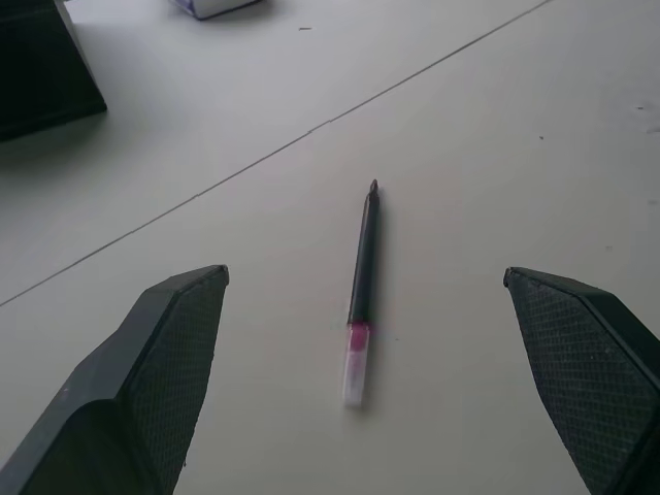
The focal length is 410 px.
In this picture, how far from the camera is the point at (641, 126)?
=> 26.8 cm from the camera.
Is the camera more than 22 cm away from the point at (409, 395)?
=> No.
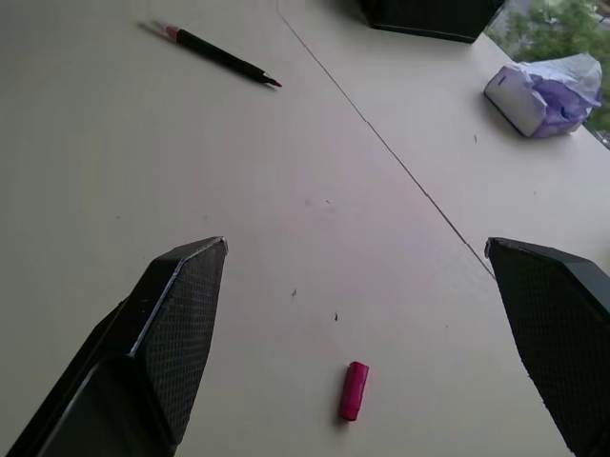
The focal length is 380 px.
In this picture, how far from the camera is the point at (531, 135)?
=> 42.5 cm from the camera.
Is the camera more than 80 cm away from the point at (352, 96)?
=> No.
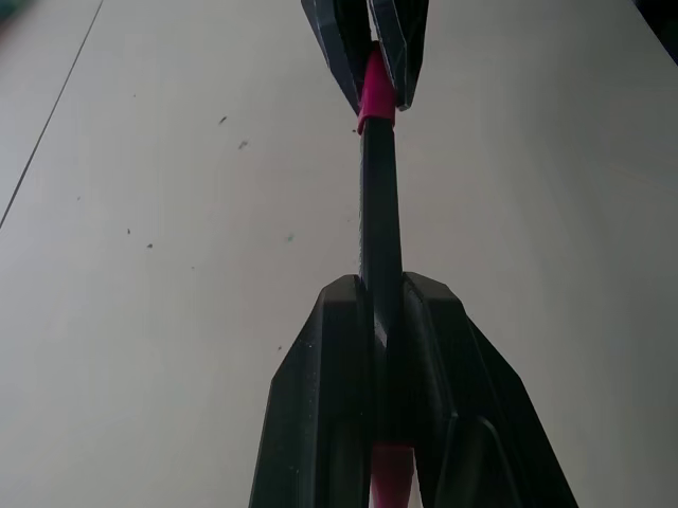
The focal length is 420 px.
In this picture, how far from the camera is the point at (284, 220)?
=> 18.5 cm from the camera.
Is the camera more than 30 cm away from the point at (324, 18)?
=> No.
